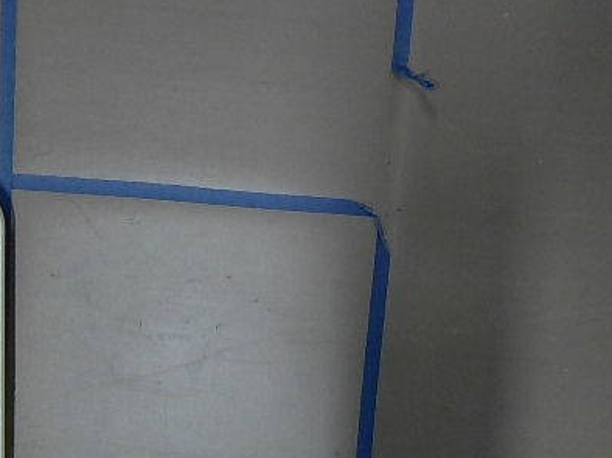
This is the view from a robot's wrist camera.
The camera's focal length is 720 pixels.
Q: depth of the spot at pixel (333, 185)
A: Around 0.452 m
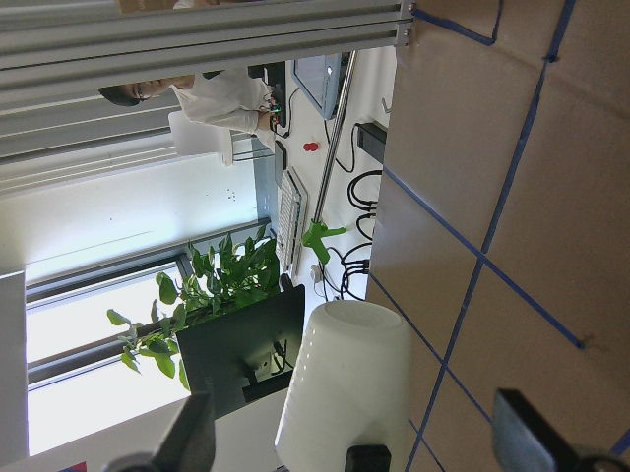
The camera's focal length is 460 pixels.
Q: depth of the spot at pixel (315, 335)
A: Around 0.276 m
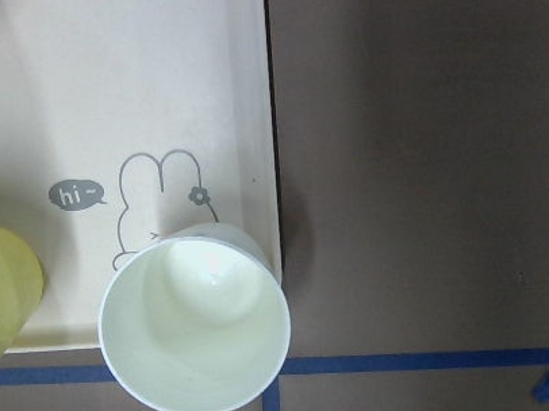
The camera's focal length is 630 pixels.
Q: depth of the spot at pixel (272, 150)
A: Around 0.314 m
